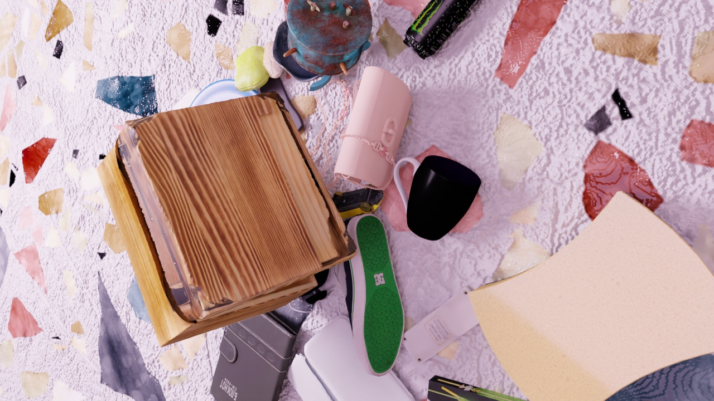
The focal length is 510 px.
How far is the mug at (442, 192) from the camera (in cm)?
71.2
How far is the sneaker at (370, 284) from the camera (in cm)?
77.3
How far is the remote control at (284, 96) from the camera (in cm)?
88.5
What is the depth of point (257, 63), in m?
0.85
